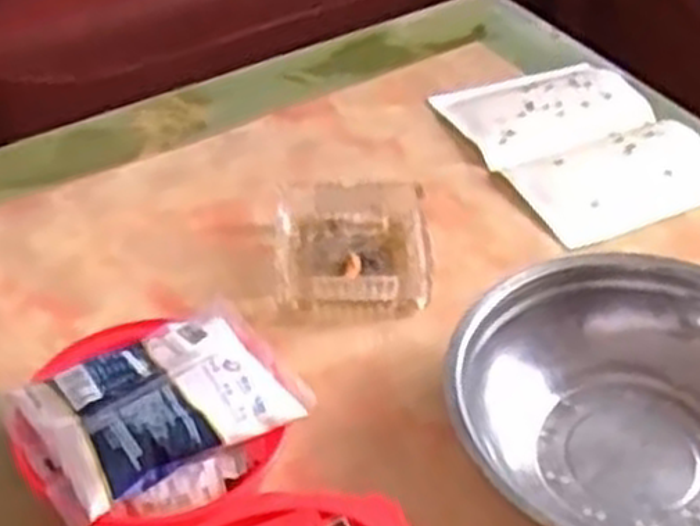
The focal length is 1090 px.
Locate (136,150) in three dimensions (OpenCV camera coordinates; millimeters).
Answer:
(-194, -101, 1005)

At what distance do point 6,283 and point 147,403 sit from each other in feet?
0.808

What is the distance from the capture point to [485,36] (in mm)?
1193

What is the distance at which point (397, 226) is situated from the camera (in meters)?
0.898

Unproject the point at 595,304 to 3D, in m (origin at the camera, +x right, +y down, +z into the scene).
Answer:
(0.173, 0.030, 0.769)

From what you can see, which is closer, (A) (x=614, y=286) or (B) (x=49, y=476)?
(B) (x=49, y=476)

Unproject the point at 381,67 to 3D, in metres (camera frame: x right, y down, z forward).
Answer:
(0.033, -0.200, 1.137)

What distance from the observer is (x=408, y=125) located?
1.039m

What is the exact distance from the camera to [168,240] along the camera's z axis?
0.906 metres

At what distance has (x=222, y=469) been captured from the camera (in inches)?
26.73

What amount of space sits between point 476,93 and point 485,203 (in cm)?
16.4

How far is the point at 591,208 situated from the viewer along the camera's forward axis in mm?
944

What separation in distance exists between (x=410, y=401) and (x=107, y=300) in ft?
0.829

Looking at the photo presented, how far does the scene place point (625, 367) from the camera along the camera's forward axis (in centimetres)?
77.9

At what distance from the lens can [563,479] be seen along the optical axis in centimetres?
72.4

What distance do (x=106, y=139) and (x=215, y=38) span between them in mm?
537

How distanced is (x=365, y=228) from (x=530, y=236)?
0.478ft

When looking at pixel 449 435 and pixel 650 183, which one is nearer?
pixel 449 435

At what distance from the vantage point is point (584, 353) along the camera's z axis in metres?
0.774

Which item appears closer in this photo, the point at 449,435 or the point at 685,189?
the point at 449,435

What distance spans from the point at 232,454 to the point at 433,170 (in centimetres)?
40.7

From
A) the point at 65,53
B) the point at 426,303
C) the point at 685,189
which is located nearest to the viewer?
the point at 426,303

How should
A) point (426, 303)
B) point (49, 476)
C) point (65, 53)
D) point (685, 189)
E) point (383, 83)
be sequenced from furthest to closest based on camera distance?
point (65, 53)
point (383, 83)
point (685, 189)
point (426, 303)
point (49, 476)
